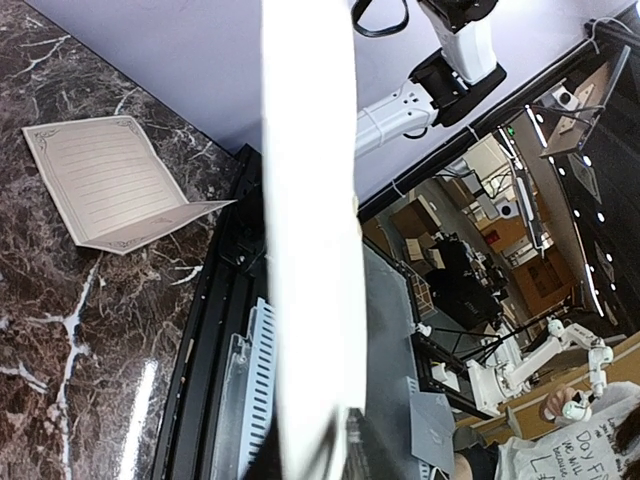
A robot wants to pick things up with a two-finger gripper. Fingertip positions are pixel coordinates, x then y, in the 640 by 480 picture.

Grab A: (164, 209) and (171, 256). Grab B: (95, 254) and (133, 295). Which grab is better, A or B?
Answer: A

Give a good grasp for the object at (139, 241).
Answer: [[135, 220], [170, 254]]

